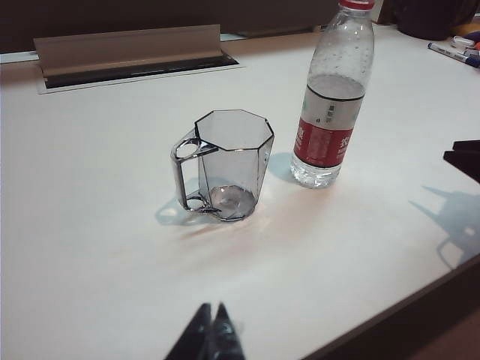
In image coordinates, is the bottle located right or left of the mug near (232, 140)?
right
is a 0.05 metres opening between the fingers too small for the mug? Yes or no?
yes
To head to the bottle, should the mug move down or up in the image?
up
